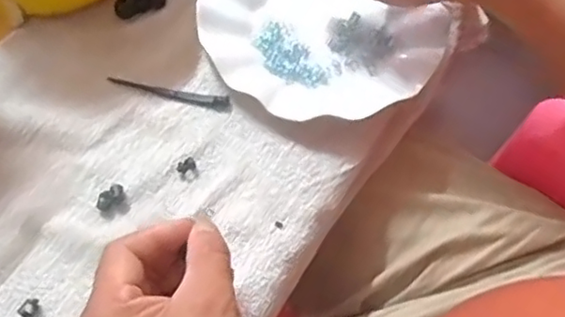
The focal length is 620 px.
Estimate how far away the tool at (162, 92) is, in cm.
45.1
